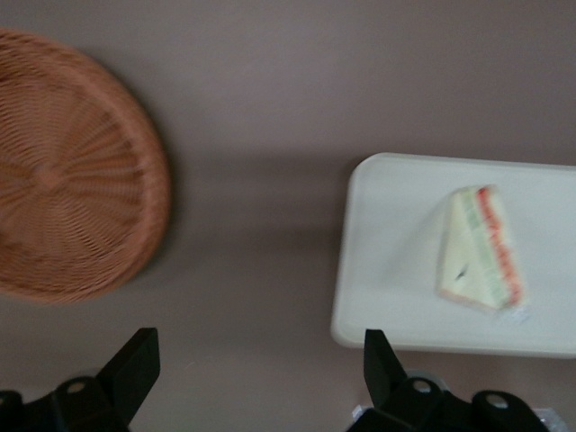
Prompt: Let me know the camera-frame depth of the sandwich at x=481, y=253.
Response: 0.438 m.

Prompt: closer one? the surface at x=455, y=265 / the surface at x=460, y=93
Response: The surface at x=460, y=93.

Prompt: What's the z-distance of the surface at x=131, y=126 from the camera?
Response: 0.348 m.

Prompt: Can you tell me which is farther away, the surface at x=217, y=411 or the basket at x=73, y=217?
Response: The surface at x=217, y=411.

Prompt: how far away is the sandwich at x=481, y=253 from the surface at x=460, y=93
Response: 0.197 m.

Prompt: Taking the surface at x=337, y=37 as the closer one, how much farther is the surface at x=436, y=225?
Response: 0.069 m.

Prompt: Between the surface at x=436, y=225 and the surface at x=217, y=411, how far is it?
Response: 0.430 m.

